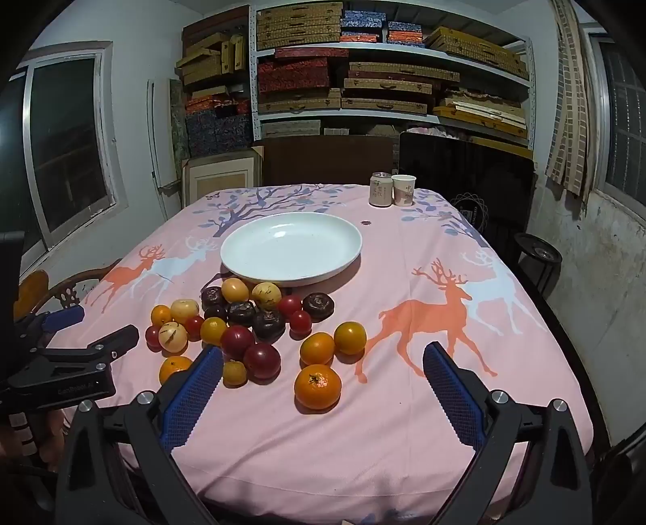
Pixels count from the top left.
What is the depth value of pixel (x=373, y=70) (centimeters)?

Pixel (x=373, y=70) lies at roughly 113.2 centimeters from the camera.

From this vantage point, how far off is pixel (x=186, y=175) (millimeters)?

The depth of pixel (x=186, y=175) is 1515 millimeters.

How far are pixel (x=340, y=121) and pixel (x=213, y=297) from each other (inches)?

The distance from pixel (x=340, y=121) to pixel (x=213, y=297) is 58.5 inches.

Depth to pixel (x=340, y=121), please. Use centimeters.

The range from the camera to pixel (x=340, y=121) is 138.3 centimeters.

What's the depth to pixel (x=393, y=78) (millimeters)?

Pixel (x=393, y=78) lies at roughly 1134 millimeters from the camera.

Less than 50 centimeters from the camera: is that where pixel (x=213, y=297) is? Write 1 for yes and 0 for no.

1

